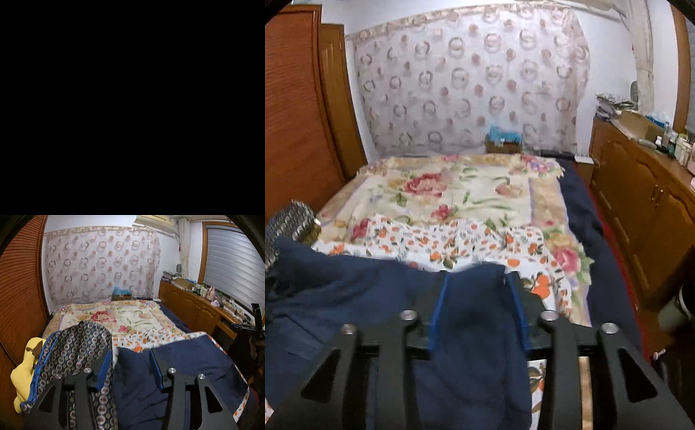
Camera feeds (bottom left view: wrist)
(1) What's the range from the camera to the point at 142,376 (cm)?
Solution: 22.3 centimetres
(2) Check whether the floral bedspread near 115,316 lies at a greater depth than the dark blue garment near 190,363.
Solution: yep
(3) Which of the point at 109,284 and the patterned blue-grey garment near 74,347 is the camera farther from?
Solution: the point at 109,284
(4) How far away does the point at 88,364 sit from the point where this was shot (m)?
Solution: 0.196 metres
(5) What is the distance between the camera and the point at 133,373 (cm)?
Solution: 21.9 centimetres
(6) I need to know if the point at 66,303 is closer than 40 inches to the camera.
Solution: nope
